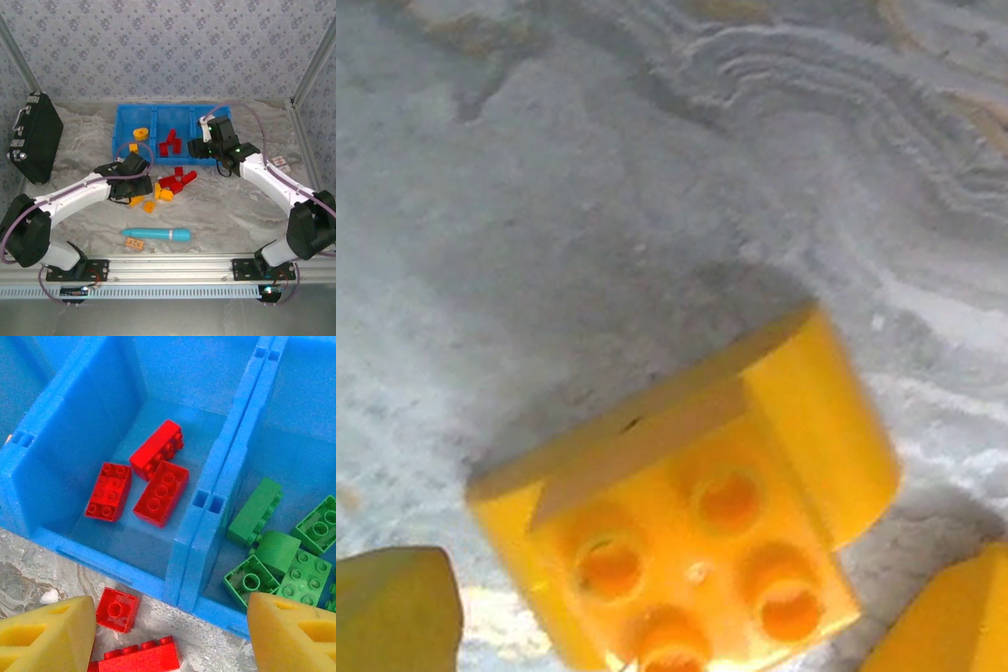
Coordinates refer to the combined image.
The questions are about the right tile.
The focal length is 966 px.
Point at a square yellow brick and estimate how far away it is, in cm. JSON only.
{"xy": [687, 513], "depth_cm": 11.8}
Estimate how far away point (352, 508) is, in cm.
15.0
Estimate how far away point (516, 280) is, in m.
0.151
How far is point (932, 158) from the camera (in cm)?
16.0
